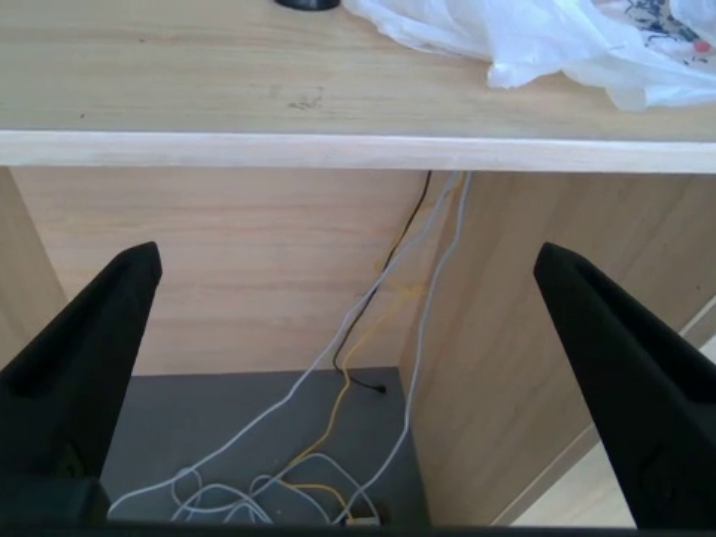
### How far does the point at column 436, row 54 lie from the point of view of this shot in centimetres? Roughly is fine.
31 cm

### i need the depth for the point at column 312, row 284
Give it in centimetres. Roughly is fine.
101 cm

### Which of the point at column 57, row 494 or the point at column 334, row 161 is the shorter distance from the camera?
the point at column 57, row 494

